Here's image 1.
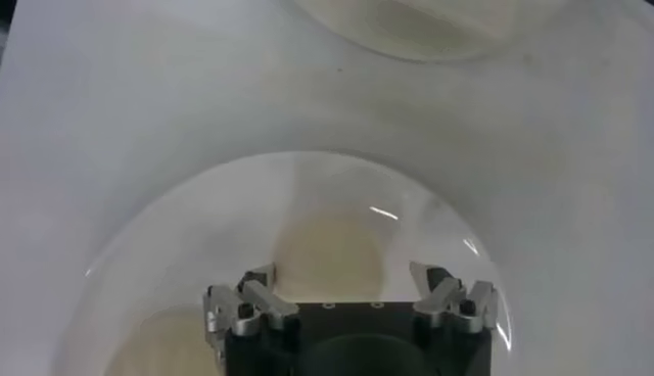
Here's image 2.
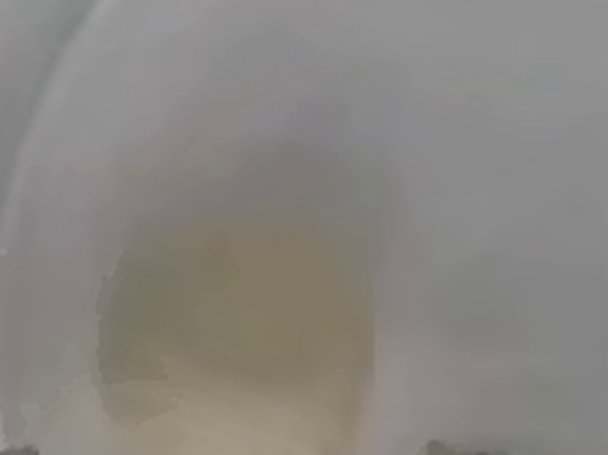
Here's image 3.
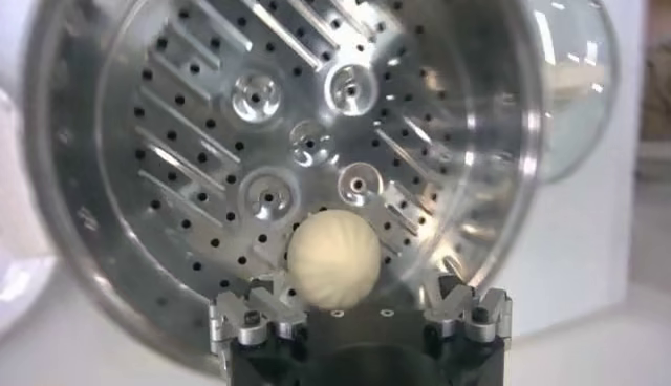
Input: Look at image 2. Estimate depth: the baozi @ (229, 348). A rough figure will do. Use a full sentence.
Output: Seen from the camera, the baozi @ (229, 348) lies at a depth of 299 mm.
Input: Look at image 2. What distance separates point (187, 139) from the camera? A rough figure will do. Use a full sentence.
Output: From where the picture was taken, point (187, 139) is about 290 mm away.
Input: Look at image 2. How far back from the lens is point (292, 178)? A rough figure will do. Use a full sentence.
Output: The photo places point (292, 178) at a depth of 301 mm.
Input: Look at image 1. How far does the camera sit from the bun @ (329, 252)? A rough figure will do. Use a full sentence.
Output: Measured from the camera, the bun @ (329, 252) is 249 mm away.
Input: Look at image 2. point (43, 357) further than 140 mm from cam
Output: Yep.
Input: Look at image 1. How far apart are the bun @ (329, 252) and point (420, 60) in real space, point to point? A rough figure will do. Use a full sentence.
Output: The distance from the bun @ (329, 252) to point (420, 60) is 166 mm.
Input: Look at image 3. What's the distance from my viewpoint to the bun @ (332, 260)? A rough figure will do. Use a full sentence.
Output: The depth of the bun @ (332, 260) is 220 mm.
